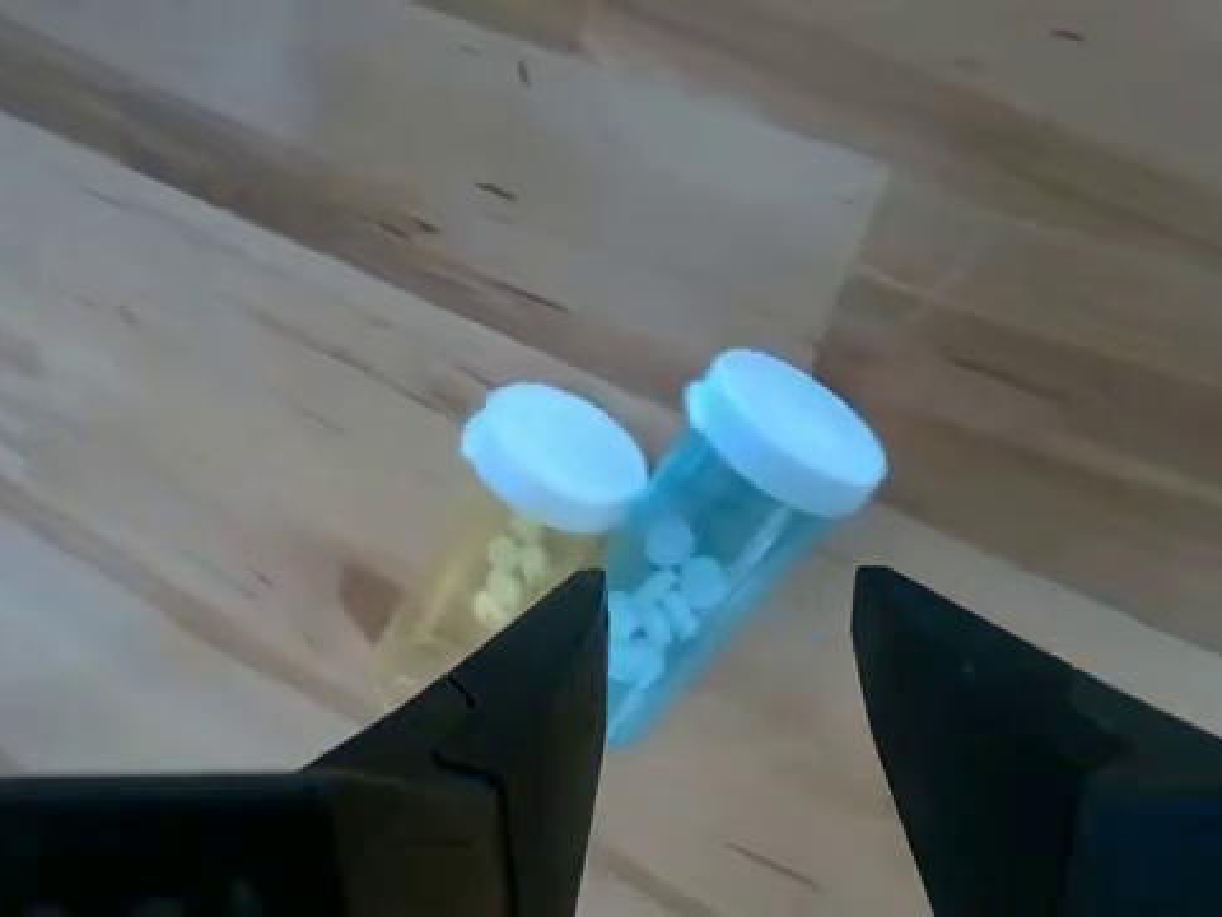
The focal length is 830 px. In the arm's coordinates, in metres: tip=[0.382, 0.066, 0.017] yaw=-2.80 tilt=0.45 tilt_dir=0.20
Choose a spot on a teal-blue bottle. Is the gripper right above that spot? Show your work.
Teal-blue bottle: at (711, 551)
Where the gripper would land: (782, 556)
Offset right in the image ≈ -0.009 m
Offset up in the image ≈ 0.000 m
Image right, in the arm's axes = (cos(yaw), sin(yaw)) = (cos(-2.80), sin(-2.80)) = (-0.942, -0.335)
Image up, in the arm's axes = (-sin(yaw), cos(yaw)) = (0.335, -0.942)
Move = offset right × image right + offset up × image up = -0.009 × (-0.942, -0.335) + 0.000 × (0.335, -0.942) = (0.008, 0.003) m
Target = tip + move = (0.382, 0.066) + (0.008, 0.003) = (0.390, 0.069) m
Length of the move = √(0.008² + 0.003²) = 0.009 m
Lined up (within 0.02 m)? 0.009 < 0.02, so yes
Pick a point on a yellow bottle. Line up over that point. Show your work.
Yellow bottle: at (502, 551)
Where the gripper would land: (782, 556)
Offset right in the image ≈ -0.051 m
Offset up in the image ≈ -0.010 m
Image right, in the arm's axes = (cos(yaw), sin(yaw)) = (cos(-2.80), sin(-2.80)) = (-0.942, -0.335)
Image up, in the arm's axes = (-sin(yaw), cos(yaw)) = (0.335, -0.942)
Move = offset right × image right + offset up × image up = -0.051 × (-0.942, -0.335) + (-0.010) × (0.335, -0.942) = (0.045, 0.027) m
Target = tip + move = (0.382, 0.066) + (0.045, 0.027) = (0.427, 0.093) m
Length of the move = √(0.045² + 0.027²) = 0.052 m
Lined up before the move (within 0.02 m)? 0.052 ≥ 0.02, so no
